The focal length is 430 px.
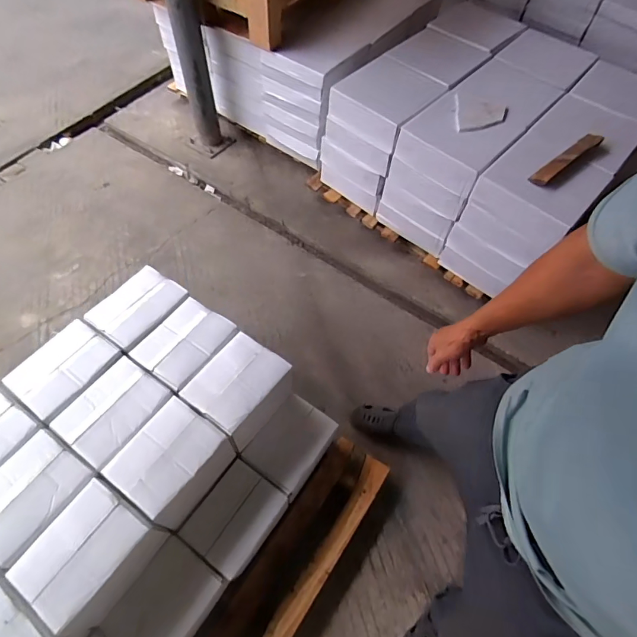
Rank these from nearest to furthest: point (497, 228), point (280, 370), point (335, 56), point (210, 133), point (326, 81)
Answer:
point (280, 370) < point (497, 228) < point (326, 81) < point (335, 56) < point (210, 133)

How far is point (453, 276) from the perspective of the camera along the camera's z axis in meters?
1.75

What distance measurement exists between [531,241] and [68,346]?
4.601ft

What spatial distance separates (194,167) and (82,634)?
189.2 cm

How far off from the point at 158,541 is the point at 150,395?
1.114ft

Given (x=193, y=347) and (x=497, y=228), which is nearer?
(x=193, y=347)

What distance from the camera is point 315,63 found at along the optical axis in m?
1.74

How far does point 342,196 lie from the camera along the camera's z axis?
1.93m

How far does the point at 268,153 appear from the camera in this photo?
2.13 metres

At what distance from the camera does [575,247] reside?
18.91 inches

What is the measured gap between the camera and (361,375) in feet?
5.23

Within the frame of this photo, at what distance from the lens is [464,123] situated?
5.006 feet

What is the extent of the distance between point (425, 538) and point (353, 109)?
150.7 cm

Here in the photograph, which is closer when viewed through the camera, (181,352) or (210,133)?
(181,352)

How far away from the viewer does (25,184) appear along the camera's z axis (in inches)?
82.45

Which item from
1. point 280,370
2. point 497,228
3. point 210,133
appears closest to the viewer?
point 280,370

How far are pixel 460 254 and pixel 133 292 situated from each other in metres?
1.18

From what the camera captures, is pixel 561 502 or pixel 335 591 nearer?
pixel 561 502

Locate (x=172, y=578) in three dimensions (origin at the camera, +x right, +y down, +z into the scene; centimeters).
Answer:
(-33.3, 59.5, 98.1)

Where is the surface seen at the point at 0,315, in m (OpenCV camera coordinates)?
(-1.212, -0.012, 1.632)

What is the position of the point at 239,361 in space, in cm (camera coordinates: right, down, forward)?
(-19.7, 10.8, 107.5)

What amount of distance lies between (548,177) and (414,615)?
1405 millimetres

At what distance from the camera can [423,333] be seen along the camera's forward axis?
1707mm
